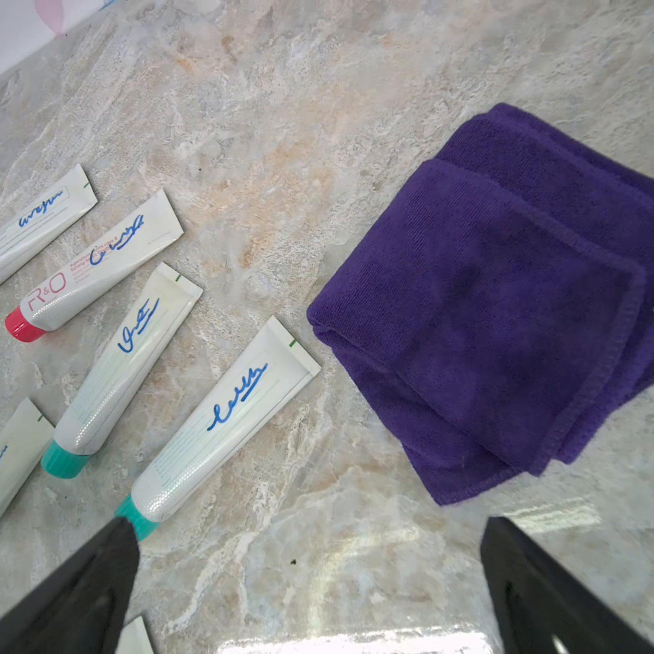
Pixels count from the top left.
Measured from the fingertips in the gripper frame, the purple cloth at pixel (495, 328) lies 9.1 cm to the right, 0.1 cm up and 11.1 cm forward.
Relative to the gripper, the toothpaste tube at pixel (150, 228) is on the left.
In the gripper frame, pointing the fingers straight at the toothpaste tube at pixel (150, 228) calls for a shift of 14.1 cm to the left and 2.2 cm up.
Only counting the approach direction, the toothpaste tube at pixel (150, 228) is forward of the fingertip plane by 23.8 cm.
